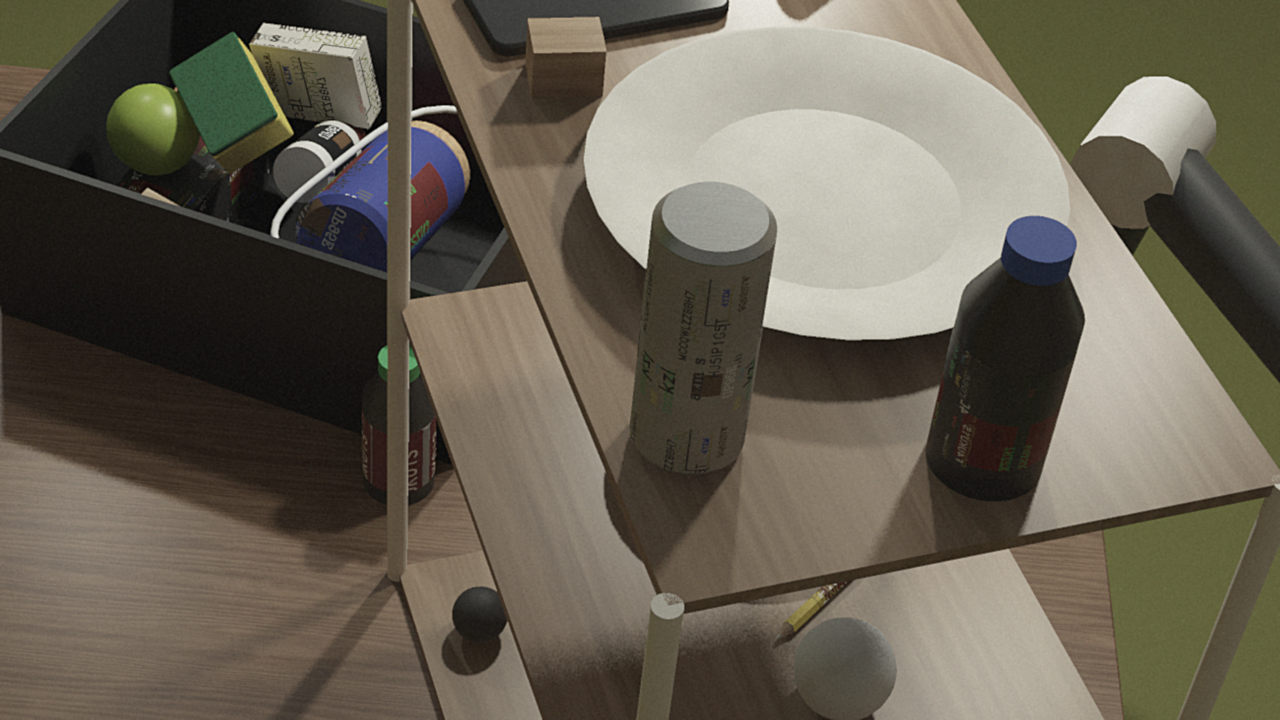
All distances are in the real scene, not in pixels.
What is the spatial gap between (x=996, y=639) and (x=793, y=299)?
0.313 m

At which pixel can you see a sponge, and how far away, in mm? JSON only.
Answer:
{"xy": [231, 103], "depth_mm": 1800}

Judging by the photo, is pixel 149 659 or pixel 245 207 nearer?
pixel 149 659

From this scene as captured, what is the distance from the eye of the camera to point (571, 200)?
116.6cm

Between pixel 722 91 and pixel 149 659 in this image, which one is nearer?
pixel 722 91

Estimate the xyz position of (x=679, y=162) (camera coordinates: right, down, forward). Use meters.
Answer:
(0.020, -0.102, 1.185)

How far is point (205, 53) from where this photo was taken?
182.8cm

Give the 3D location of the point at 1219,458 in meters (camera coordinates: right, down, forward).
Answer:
(0.270, 0.046, 1.068)

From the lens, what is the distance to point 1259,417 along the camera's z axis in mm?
2939

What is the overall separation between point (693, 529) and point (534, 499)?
1.217ft

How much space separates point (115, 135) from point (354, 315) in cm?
28.6

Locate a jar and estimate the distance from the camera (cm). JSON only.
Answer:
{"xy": [362, 199], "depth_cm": 170.6}

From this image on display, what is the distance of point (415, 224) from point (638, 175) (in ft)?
1.967

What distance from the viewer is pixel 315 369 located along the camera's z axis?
5.714 feet

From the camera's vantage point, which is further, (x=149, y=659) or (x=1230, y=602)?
(x=149, y=659)

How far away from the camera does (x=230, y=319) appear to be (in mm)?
1740

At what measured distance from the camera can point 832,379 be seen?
3.564 ft

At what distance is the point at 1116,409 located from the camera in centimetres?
108.6

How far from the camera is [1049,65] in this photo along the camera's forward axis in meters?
3.454
